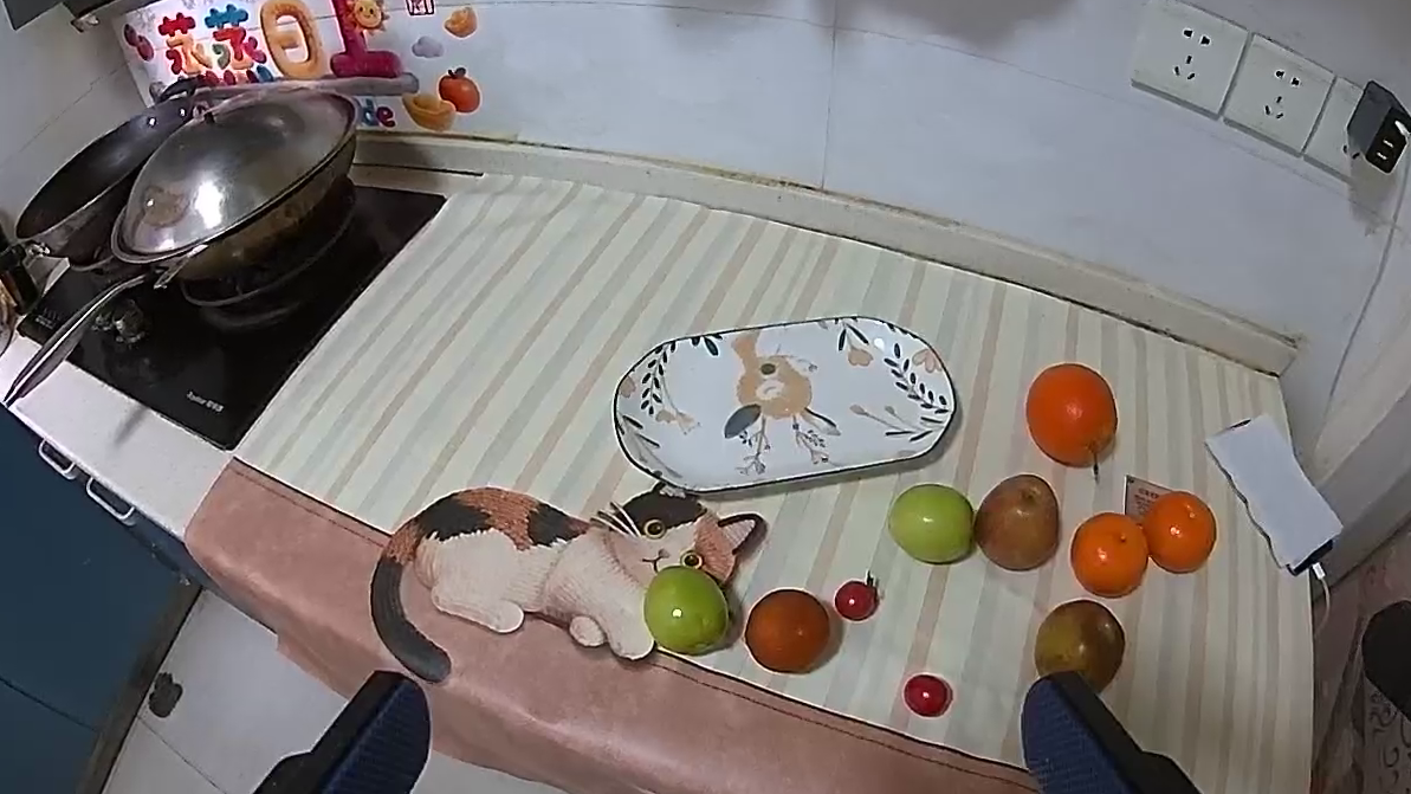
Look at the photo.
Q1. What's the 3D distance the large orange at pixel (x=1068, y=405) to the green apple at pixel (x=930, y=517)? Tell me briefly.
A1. Close to 160 mm.

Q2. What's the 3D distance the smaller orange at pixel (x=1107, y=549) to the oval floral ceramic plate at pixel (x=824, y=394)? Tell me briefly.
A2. Close to 261 mm.

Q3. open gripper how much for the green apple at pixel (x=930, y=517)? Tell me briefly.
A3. 61 mm wide.

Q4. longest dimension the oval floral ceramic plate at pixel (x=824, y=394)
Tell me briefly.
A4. Approximately 277 mm.

